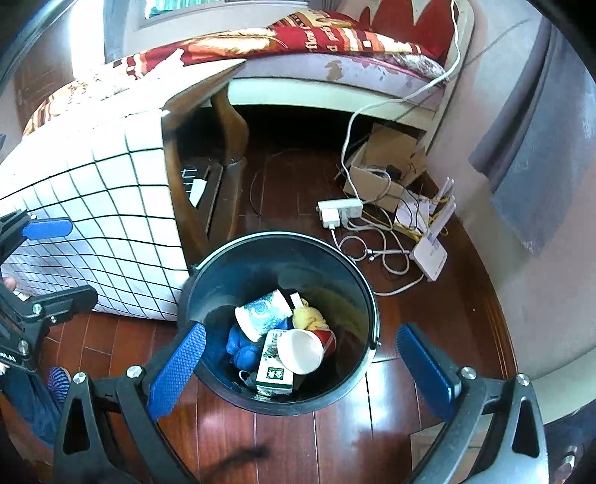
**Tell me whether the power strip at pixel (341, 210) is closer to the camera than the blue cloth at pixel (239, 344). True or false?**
False.

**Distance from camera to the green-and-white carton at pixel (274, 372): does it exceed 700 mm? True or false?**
False.

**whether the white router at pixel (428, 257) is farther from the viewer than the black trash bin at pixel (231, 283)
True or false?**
True.

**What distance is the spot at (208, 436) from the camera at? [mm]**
The depth is 323 mm.

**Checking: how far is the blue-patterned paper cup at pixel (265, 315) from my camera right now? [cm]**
About 37.0 cm from the camera.

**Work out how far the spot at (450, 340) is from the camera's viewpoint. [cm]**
It's about 49.1 cm away.

